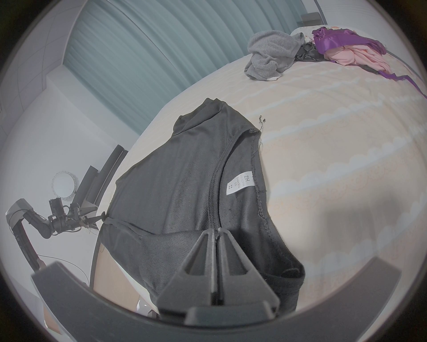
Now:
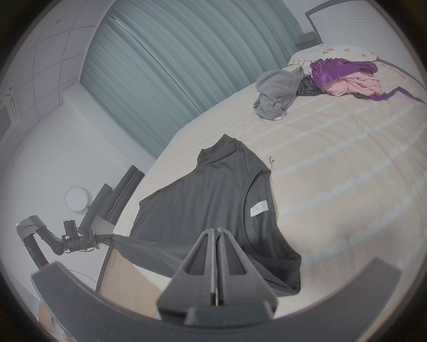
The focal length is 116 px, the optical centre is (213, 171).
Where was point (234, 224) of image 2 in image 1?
[203, 206]
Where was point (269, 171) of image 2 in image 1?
[259, 132]
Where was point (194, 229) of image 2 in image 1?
[158, 211]
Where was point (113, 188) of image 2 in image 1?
[99, 170]
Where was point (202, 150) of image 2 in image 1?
[180, 117]
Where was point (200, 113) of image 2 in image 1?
[188, 86]
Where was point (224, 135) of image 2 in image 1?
[207, 99]
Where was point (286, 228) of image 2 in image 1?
[282, 218]
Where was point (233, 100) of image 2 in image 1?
[223, 70]
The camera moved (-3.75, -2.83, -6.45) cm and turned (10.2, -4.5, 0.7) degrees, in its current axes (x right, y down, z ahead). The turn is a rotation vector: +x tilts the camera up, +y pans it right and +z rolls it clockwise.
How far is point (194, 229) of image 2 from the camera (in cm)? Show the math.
In image 1: (158, 211)
Lens distortion: too large to triangulate
Depth ≈ 23.8 cm
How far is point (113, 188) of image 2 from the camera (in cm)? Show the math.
In image 1: (99, 170)
Lens distortion: too large to triangulate
Depth ≈ 179.1 cm
